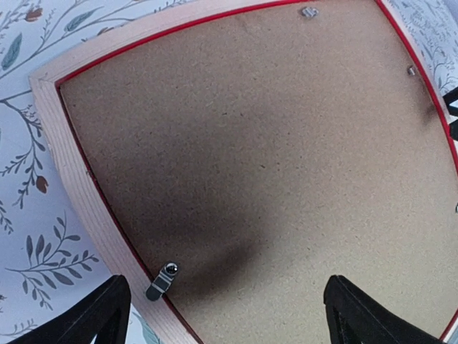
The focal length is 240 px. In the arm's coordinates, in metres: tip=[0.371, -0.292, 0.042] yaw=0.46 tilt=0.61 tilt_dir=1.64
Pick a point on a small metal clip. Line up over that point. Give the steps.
Small metal clip: pixel (161, 283)
Going straight down, the gripper lands at: (213, 271)
Error right in the image: about -0.027 m
Error up in the image: about -0.003 m
Image right, in the arm's axes = (cos(yaw), sin(yaw)) = (cos(0.46), sin(0.46)) = (0.896, 0.444)
Image up, in the arm's axes = (-sin(yaw), cos(yaw)) = (-0.444, 0.896)
Move = error right * image right + error up * image up = -0.027 * (0.896, 0.444) + (-0.003) * (-0.444, 0.896) = (-0.023, -0.015) m
New position = tip + move = (0.371, -0.292) + (-0.023, -0.015) = (0.348, -0.307) m
Length of the move = sqrt((-0.023)^2 + (-0.015)^2) = 0.027 m
Lined up before the move (within 0.02 m)? 0.027 >= 0.02, so no
